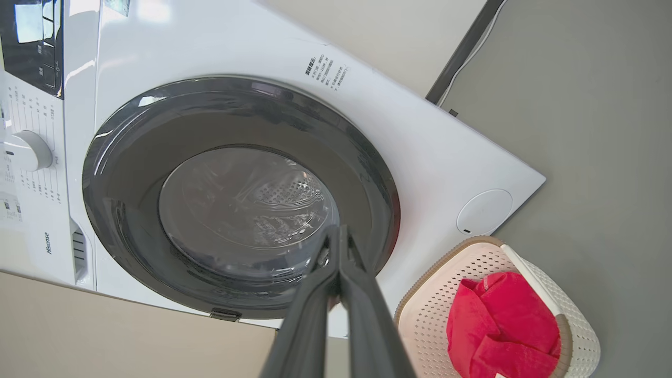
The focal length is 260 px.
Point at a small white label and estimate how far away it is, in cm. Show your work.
Pixel: (325, 71)
Edges: (309, 62), (343, 79)
Size in the image = √((343 − 309)² + (79 − 62)²) = 38 px
Actual size ≈ 4.3 cm
Depth = focal length × actual size / size in the image = 260 × 4.3 / 38 = 29.4 cm
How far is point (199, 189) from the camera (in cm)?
39.7
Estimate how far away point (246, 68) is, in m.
0.277
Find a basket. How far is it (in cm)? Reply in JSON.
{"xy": [413, 314], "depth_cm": 43.4}
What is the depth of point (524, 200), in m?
0.428
